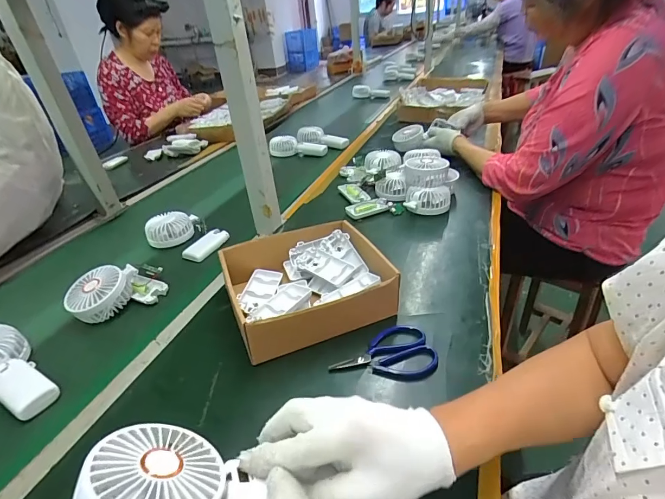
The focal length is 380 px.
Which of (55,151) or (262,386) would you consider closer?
(262,386)

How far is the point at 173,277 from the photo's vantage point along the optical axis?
64.0cm

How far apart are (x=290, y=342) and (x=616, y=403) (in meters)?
0.32

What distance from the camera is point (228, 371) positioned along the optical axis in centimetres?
45.6

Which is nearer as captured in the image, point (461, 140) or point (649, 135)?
point (649, 135)

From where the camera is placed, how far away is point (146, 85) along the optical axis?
145.4 cm

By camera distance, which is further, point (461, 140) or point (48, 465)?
point (461, 140)

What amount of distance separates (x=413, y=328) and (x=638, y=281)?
25.8 centimetres

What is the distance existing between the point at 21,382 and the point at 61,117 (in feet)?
1.74

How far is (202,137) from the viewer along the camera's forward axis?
1.30 meters

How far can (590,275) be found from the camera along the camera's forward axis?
0.91 metres

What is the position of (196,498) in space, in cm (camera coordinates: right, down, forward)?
(-8.7, 15.8, 24.1)

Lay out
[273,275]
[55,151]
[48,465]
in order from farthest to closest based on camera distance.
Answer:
1. [55,151]
2. [273,275]
3. [48,465]

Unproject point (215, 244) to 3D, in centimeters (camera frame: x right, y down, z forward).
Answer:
(-22.1, -1.0, 71.2)

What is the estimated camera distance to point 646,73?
612 millimetres

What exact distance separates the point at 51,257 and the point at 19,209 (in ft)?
0.36

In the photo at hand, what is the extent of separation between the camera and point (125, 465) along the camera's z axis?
0.795 ft

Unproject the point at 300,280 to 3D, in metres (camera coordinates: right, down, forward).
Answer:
(-0.049, 0.046, 0.572)

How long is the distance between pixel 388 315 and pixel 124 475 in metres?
0.35

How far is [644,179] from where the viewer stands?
2.361ft

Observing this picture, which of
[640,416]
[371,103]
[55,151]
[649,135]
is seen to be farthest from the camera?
[371,103]

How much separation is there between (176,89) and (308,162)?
2.732 feet

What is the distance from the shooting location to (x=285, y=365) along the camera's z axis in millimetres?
462
